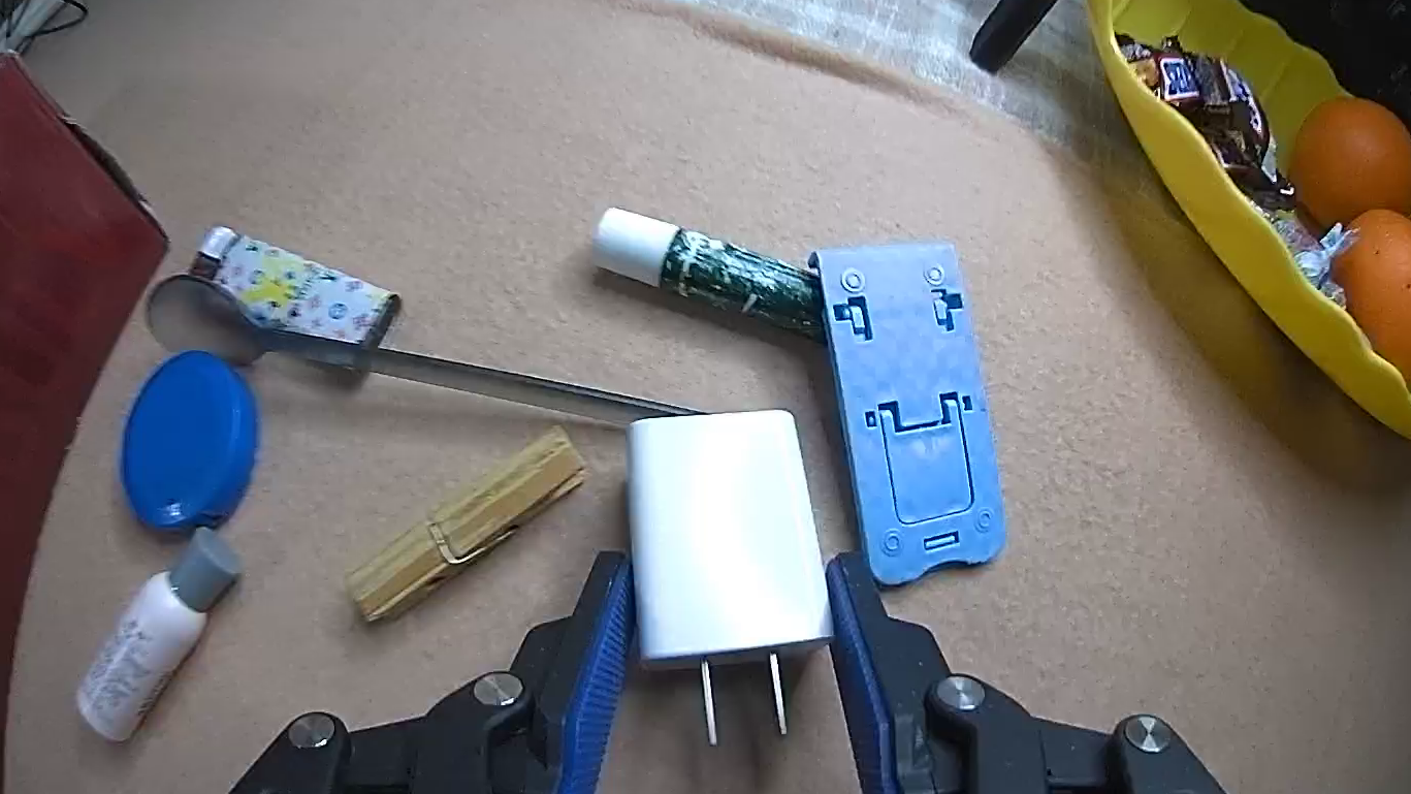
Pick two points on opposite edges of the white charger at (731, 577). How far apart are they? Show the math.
True span ≈ 3.4 cm
Edge pixels: (634, 584), (823, 571)
Span in the image = √((823 - 634)² + (584 - 571)²) = 189 px
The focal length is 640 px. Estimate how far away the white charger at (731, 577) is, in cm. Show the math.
Distance = focal length × true span / span in the image = 640 × 3.4 / 189 = 11.5 cm
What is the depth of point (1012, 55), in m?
0.205
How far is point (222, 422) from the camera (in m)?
0.126
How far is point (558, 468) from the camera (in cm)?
13.1
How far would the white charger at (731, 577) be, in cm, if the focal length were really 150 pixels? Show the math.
Distance = focal length × true span / span in the image = 150 × 3.4 / 189 = 2.7 cm
